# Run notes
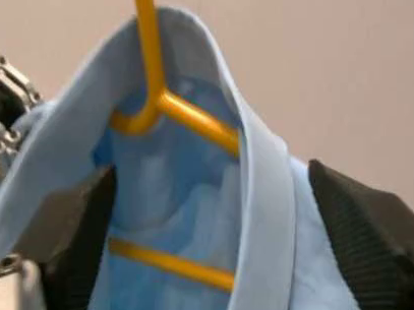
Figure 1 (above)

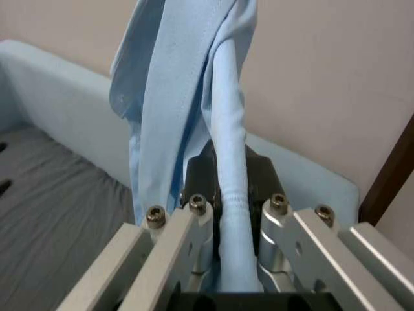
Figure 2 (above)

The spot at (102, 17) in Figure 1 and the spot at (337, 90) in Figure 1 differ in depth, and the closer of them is the spot at (337, 90) in Figure 1.
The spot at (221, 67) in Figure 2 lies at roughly 13 cm from the camera.
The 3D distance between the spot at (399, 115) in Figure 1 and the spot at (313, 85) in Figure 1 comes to 15 cm.
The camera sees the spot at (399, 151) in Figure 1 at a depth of 62 cm.
